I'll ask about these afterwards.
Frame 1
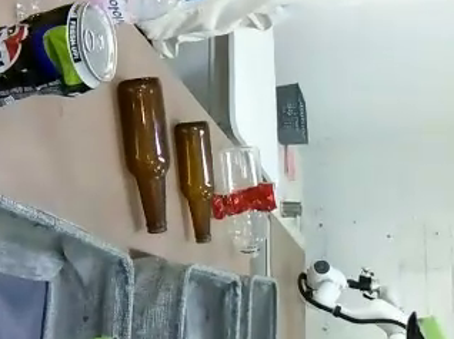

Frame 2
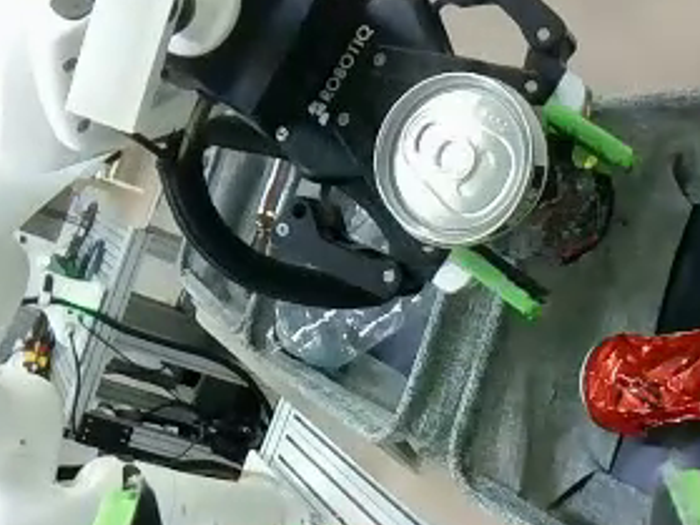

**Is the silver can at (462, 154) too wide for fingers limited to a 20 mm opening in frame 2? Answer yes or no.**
Yes.

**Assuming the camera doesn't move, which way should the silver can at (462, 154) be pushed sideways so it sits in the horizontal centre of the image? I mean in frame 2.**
Left.

